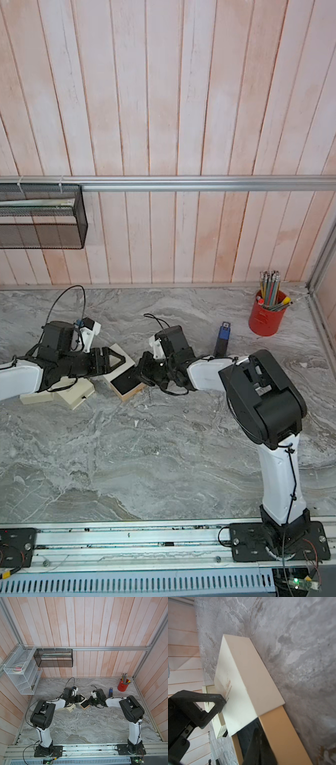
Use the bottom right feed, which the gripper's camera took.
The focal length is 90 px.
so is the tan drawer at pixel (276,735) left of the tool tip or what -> nope
